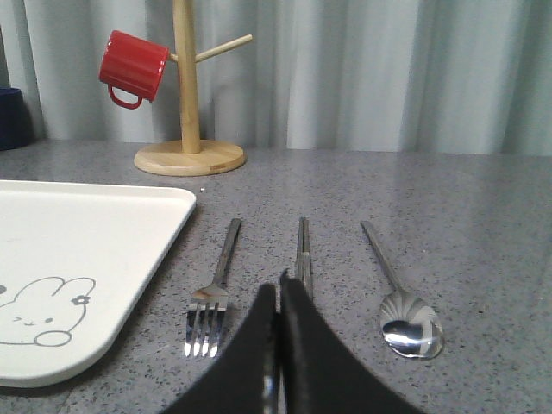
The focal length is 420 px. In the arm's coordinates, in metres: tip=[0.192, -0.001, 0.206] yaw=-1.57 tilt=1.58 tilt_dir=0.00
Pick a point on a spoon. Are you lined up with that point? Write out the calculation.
Spoon: at (410, 323)
Going straight down, the gripper lands: below the picture
Error right in the picture ≈ 0.082 m
Error up in the picture ≈ 0.123 m
Picture right, in the arm's axes = (cos(yaw), sin(yaw)) = (cos(-1.57), sin(-1.57)) = (0.001, -1.000)
Picture up, in the arm's axes = (-sin(yaw), cos(yaw)) = (1.000, 0.001)
Move = error right × picture right + error up × picture up = 0.082 × (0.001, -1.000) + 0.123 × (1.000, 0.001) = (0.123, -0.082) m
Target = tip + move = (0.192, -0.001) + (0.123, -0.082) = (0.315, -0.083) m
Distance to move = √(0.123² + (-0.082)²) = 0.148 m
Lined up (within 0.02 m)? 0.148 ≥ 0.02, so no
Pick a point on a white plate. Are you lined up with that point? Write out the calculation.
White plate: at (83, 246)
Going straight down, the gripper lands: below the picture
Error right in the picture ≈ -0.161 m
Error up in the picture ≈ 0.219 m
Picture right, in the arm's axes = (cos(yaw), sin(yaw)) = (cos(-1.57), sin(-1.57)) = (0.001, -1.000)
Picture up, in the arm's axes = (-sin(yaw), cos(yaw)) = (1.000, 0.001)
Move = error right × picture right + error up × picture up = -0.161 × (0.001, -1.000) + 0.219 × (1.000, 0.001) = (0.219, 0.161) m
Target = tip + move = (0.192, -0.001) + (0.219, 0.161) = (0.411, 0.160) m
Distance to move = √(0.219² + 0.161²) = 0.272 m
Lined up (within 0.02 m)? 0.272 ≥ 0.02, so no
